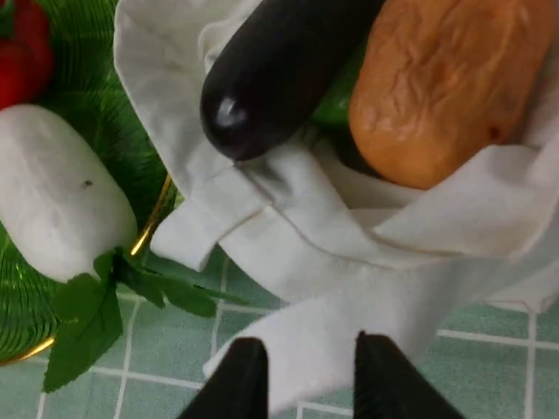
What depth would a depth sensor at the camera report for pixel (238, 86)?
A) 13.2 centimetres B) 2.9 centimetres C) 27.8 centimetres D) 6.2 centimetres
-> C) 27.8 centimetres
What depth would a depth sensor at the camera report for pixel (380, 115)?
A) 45.3 centimetres B) 27.3 centimetres
-> B) 27.3 centimetres
What depth would a depth sensor at the camera report for pixel (542, 236)?
A) 38.2 centimetres B) 8.1 centimetres C) 13.6 centimetres D) 22.8 centimetres
-> D) 22.8 centimetres
What depth would a depth sensor at the camera report for pixel (473, 381)?
A) 7.1 centimetres B) 30.1 centimetres C) 18.6 centimetres D) 11.5 centimetres
-> B) 30.1 centimetres
What depth would a depth sensor at the camera report for pixel (65, 63)?
A) 15.3 centimetres B) 65.0 centimetres C) 24.8 centimetres D) 40.2 centimetres
-> D) 40.2 centimetres
What depth would a depth sensor at the camera report for pixel (497, 354)?
A) 30.1 centimetres B) 42.9 centimetres
-> A) 30.1 centimetres
How far does pixel (470, 412) lie from the point of view of this shot?
A) 14.6 centimetres B) 123.3 centimetres C) 29.8 centimetres D) 60.6 centimetres
-> C) 29.8 centimetres
how far is it pixel (473, 381) to pixel (65, 63)
A) 17.3 centimetres B) 10.3 centimetres C) 6.1 centimetres D) 29.0 centimetres
-> D) 29.0 centimetres
